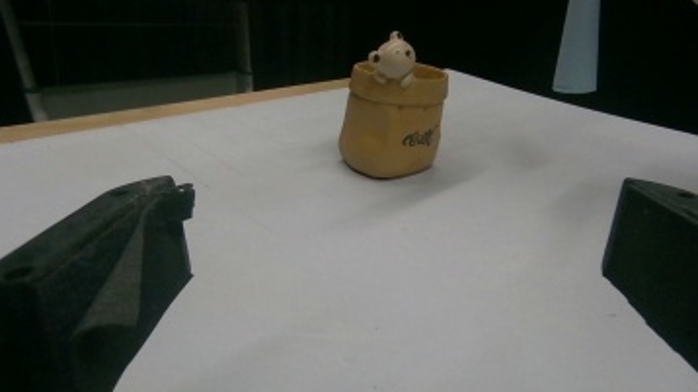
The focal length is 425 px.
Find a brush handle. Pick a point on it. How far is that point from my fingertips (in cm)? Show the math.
Where the fingertips would meet: at (393, 200), depth ~ 10.8 cm
Brush handle: at (578, 38), depth ~ 29.7 cm
Forward = object depth - fingertip depth = 29.7 - 10.8 = 18.9 cm
Right of the fingertips ~ 13.9 cm
Down from the fingertips ~ -12.3 cm
Total distance = sqrt(forward**2 + right**2 + down**2) = sqrt(18.9**2 + 13.9**2 + (-12.3)**2) = 26.5 cm
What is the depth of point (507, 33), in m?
0.75
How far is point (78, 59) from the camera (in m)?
1.44
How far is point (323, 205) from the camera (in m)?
0.30
